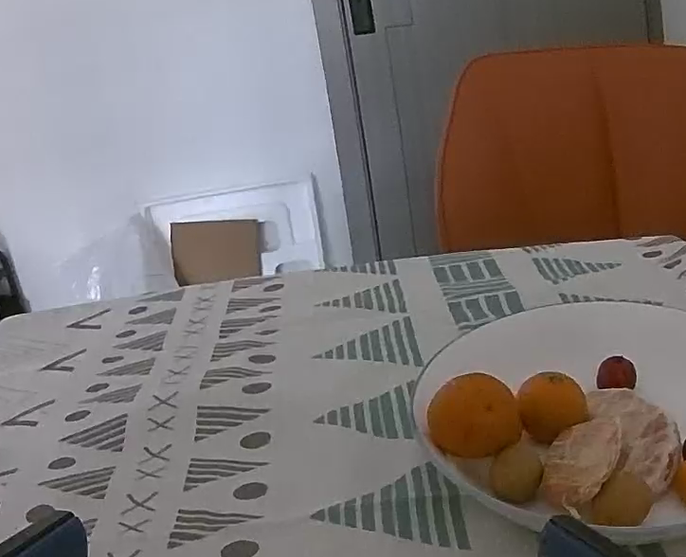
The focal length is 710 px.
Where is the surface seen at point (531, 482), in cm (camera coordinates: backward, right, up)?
(-30.3, 8.6, -9.1)

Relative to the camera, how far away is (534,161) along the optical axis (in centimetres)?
82.6

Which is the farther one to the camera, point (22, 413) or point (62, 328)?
point (62, 328)

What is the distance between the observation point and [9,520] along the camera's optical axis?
0.358 m

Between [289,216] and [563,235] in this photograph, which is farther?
[289,216]

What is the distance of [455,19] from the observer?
1665mm

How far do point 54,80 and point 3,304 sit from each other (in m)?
0.664

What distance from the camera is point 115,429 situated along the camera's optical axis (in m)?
0.430

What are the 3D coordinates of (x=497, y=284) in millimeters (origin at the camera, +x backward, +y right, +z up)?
(-549, 122, -4)

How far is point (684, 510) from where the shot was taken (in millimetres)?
283

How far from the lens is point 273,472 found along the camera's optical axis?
373 mm

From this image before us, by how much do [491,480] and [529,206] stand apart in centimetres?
56.2

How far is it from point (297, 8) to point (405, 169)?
49.3cm

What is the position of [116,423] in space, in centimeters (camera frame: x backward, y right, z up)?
(-43.5, -14.7, -9.3)

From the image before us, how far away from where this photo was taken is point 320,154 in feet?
5.967

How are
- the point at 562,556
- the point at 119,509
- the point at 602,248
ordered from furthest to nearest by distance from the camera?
the point at 602,248 > the point at 119,509 > the point at 562,556

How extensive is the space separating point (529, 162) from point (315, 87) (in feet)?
3.396

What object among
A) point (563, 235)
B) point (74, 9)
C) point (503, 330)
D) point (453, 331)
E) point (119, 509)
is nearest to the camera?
point (119, 509)

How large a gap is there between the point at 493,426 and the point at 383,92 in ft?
4.999

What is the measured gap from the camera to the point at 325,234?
1886mm

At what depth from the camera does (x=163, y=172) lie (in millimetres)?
1843

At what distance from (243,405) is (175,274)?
4.873ft

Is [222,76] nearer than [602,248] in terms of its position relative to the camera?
No
